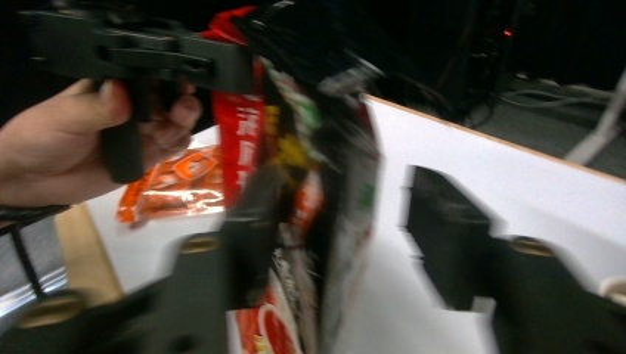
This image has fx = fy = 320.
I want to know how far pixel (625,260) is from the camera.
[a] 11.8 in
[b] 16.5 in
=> [a] 11.8 in
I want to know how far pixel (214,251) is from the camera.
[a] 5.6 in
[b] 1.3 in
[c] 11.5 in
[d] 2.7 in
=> [d] 2.7 in
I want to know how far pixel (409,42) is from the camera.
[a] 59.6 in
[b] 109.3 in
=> [a] 59.6 in
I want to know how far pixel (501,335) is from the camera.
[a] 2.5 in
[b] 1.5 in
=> [a] 2.5 in
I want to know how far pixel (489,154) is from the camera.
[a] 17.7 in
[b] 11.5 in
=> [a] 17.7 in
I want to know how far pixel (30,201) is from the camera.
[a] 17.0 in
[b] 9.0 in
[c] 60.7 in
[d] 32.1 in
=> [b] 9.0 in
